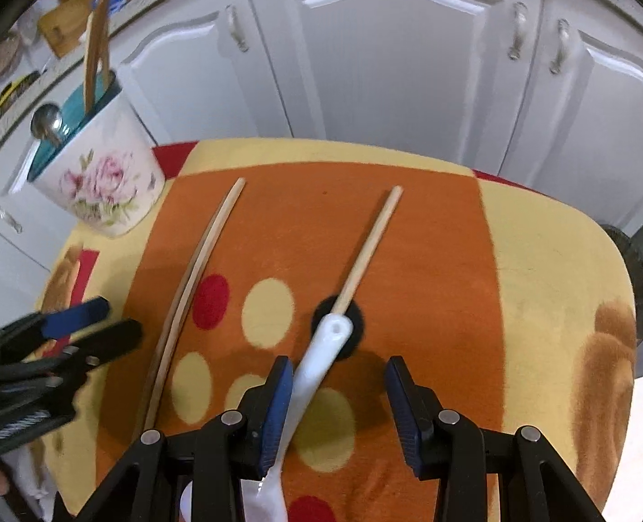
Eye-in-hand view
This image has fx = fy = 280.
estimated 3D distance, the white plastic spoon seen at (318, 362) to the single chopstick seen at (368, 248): 0.069 m.
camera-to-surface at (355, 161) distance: 0.201 m.
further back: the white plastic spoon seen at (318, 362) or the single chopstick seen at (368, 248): The single chopstick.
